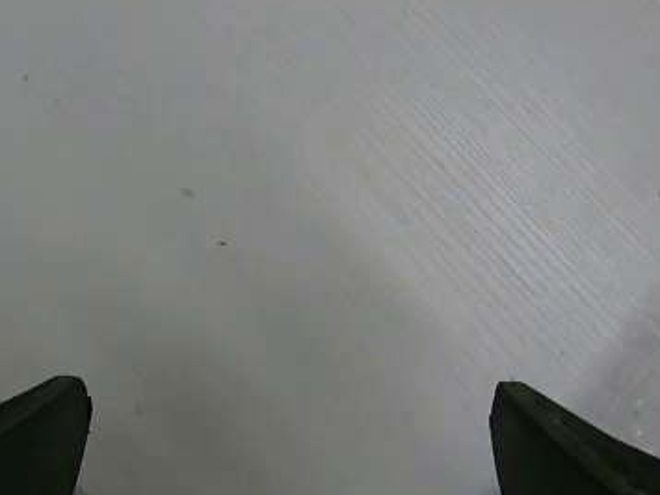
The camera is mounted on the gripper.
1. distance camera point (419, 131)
34.1 centimetres.
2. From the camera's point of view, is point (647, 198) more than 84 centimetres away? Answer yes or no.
No.
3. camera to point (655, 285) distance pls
33.8 centimetres.
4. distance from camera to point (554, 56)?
34.2 centimetres.
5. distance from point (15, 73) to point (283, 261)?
15.3 centimetres.
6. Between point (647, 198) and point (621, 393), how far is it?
9.0 centimetres.
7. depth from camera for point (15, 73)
34.4 centimetres.
